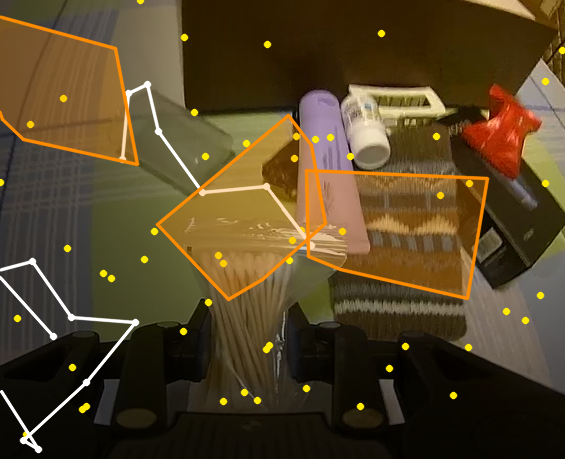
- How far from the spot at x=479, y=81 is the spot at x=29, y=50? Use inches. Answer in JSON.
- {"estimate_in": 17.4}
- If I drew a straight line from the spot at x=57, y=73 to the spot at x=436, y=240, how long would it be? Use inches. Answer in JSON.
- {"estimate_in": 13.2}
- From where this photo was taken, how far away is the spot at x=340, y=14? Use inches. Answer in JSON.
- {"estimate_in": 8.9}
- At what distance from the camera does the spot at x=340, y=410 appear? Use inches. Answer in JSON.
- {"estimate_in": 2.6}
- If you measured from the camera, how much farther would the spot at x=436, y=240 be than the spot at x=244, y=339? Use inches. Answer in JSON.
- {"estimate_in": 4.1}
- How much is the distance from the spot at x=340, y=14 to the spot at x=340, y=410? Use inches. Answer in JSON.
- {"estimate_in": 9.4}
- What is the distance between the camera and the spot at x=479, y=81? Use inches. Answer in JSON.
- {"estimate_in": 12.3}
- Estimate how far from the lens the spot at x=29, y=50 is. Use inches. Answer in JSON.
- {"estimate_in": 11.5}
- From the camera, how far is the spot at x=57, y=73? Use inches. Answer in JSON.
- {"estimate_in": 11.2}
